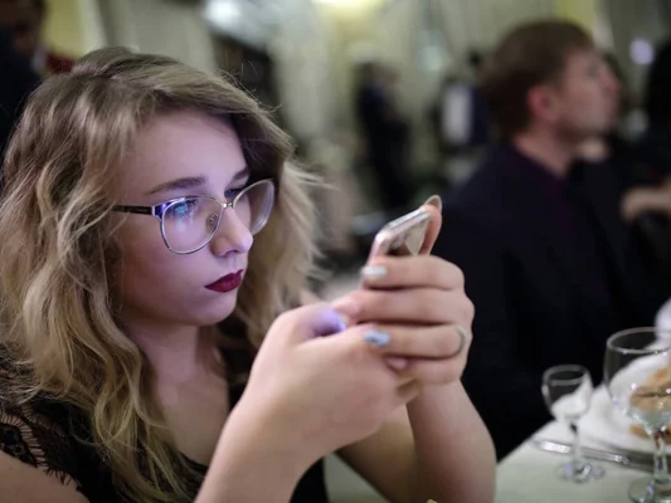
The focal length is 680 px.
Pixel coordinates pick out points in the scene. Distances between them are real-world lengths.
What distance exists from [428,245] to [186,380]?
0.51 m

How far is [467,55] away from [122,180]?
21.0 ft

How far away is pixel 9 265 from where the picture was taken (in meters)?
0.88

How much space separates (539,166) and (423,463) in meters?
1.37

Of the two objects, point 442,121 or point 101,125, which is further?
point 442,121

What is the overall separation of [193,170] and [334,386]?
1.20ft

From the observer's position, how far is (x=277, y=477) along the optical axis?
0.62 metres

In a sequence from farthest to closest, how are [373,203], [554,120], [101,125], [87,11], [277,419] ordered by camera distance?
[373,203] → [87,11] → [554,120] → [101,125] → [277,419]

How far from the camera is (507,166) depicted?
6.67ft

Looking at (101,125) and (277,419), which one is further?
(101,125)

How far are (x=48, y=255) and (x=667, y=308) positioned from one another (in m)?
1.32

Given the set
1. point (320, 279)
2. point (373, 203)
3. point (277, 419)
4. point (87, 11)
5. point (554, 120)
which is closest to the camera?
point (277, 419)

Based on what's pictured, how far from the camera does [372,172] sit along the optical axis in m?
6.96

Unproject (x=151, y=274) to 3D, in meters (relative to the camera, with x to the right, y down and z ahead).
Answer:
(-0.23, 0.03, 0.86)

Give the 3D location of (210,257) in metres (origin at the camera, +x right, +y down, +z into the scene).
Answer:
(-0.15, 0.01, 0.84)

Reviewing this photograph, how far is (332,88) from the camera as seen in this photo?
23.0ft

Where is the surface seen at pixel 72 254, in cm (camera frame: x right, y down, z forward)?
(-32, 0, 83)

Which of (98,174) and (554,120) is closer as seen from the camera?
(98,174)

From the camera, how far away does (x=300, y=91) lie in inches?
261

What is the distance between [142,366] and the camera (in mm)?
953

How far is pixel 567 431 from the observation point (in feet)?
3.53

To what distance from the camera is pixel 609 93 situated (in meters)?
2.34

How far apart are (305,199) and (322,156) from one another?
5.30 meters
